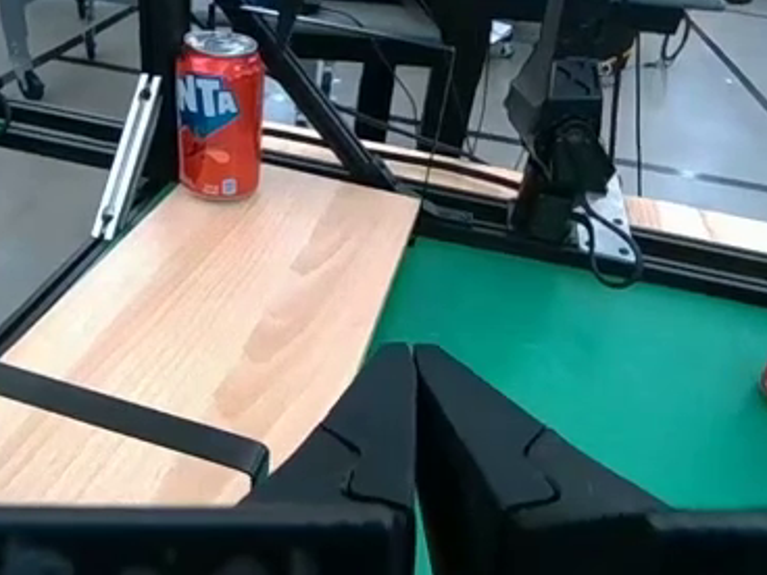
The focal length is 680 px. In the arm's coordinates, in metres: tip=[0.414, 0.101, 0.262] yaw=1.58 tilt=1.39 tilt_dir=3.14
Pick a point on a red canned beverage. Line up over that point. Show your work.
Red canned beverage: pixel (221, 69)
Where the gripper would land: below the picture
Offset right in the picture: about -0.096 m
Offset up in the picture: about 0.397 m
Picture right, in the arm's axes = (cos(yaw), sin(yaw)) = (cos(1.58), sin(1.58)) = (-0.009, 1.000)
Picture up, in the arm's axes = (-sin(yaw), cos(yaw)) = (-1.000, -0.009)
Move = offset right * picture right + offset up * picture up = -0.096 * (-0.009, 1.000) + 0.397 * (-1.000, -0.009) = (-0.396, -0.100) m
Target = tip + move = (0.414, 0.101) + (-0.396, -0.100) = (0.018, 0.001) m
Distance to move = sqrt((-0.396)^2 + (-0.100)^2) = 0.408 m
Lined up before the move (within 0.02 m)? 0.408 >= 0.02, so no
